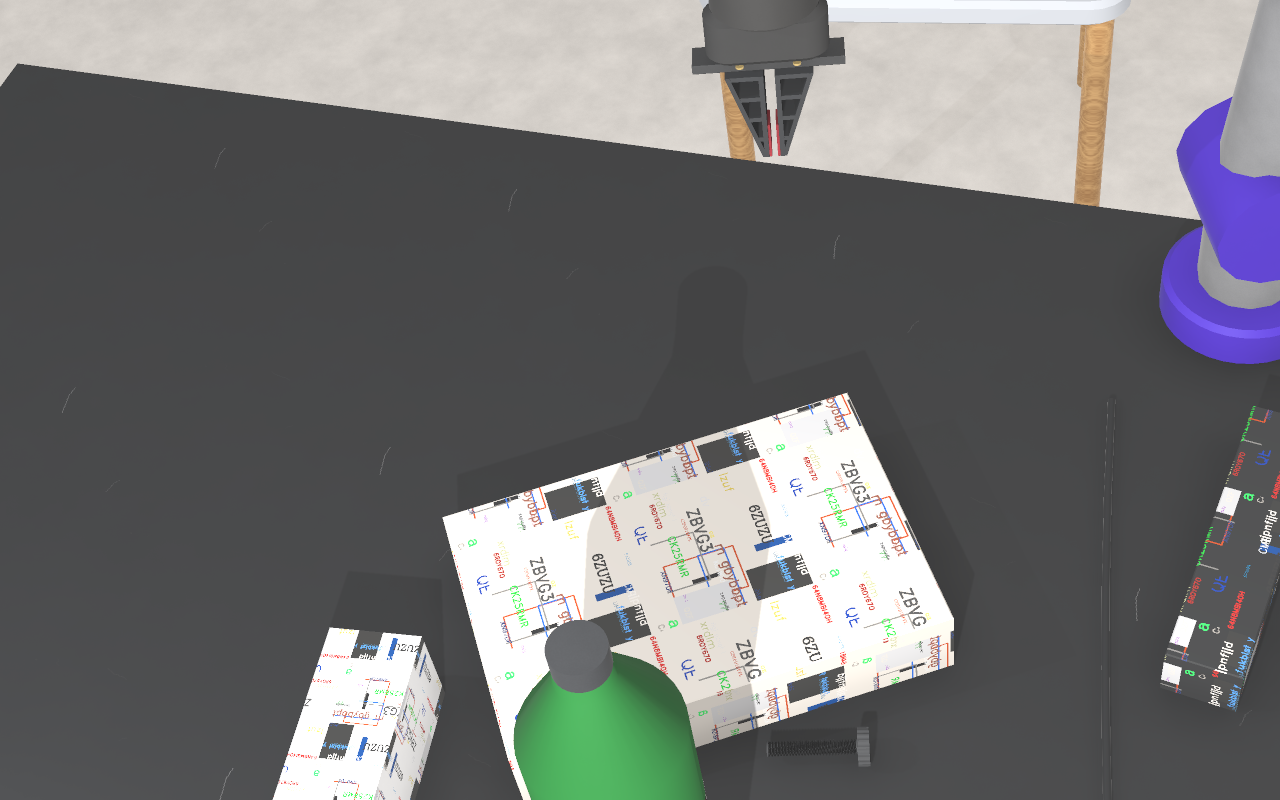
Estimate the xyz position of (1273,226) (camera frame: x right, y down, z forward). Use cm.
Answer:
(40.7, -11.2, 122.5)

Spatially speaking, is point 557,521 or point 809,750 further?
point 557,521

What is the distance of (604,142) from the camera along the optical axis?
154.7 centimetres

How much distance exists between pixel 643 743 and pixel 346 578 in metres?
0.449

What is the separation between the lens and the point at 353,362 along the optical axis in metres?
1.432

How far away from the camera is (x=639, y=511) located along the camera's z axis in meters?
1.242

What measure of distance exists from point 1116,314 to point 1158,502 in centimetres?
16.6

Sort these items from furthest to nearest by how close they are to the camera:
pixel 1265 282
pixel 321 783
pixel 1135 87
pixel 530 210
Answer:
1. pixel 1135 87
2. pixel 530 210
3. pixel 1265 282
4. pixel 321 783

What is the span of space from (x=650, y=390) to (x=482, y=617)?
0.249m

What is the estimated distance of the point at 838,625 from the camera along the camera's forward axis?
116.8cm

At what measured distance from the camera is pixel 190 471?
1385 mm

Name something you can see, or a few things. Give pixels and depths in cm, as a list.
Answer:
- box (713, 573): 120.4 cm

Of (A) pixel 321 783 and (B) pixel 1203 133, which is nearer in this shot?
(A) pixel 321 783

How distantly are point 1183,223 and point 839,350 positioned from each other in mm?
277

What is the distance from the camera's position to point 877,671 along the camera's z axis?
1.183 metres

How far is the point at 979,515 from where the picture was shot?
127.2 centimetres

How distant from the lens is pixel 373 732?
1.145 metres

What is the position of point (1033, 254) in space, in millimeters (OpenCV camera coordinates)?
(292, -108, 1411)
